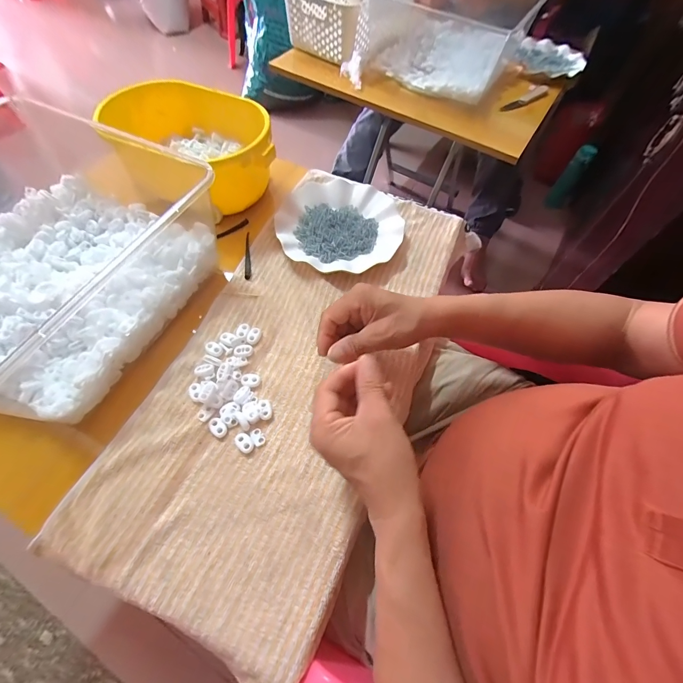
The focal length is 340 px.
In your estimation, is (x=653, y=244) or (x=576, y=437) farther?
(x=653, y=244)

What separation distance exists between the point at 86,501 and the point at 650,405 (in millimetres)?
483

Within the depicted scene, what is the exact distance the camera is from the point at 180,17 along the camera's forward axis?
6.494ft

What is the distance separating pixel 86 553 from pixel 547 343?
20.02 inches

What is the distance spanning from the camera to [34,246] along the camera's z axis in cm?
42.2

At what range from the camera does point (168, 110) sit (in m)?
0.54

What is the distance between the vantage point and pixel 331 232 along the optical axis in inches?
19.68

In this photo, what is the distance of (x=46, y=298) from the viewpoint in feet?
1.18

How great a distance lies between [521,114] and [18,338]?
97.7cm

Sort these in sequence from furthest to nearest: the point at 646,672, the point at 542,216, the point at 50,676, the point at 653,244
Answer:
the point at 542,216 > the point at 50,676 > the point at 653,244 > the point at 646,672

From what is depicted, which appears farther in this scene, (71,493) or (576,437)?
(71,493)

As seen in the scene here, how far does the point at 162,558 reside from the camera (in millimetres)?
306

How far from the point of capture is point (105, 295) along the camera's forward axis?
0.38 metres

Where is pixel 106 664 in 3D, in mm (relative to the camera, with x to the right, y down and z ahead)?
(-440, 604, 637)

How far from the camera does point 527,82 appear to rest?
822 mm

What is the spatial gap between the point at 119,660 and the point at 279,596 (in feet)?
2.05

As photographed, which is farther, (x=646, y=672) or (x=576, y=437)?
(x=576, y=437)

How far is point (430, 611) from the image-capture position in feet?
0.80

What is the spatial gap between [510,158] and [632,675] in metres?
0.76

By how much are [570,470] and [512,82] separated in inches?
37.50

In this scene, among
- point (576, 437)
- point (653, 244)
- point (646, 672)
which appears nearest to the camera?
point (646, 672)

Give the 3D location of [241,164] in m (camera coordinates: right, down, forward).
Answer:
(-0.132, -0.235, 0.453)

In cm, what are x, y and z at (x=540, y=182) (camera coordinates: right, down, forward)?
(76.5, -61.3, 130.9)
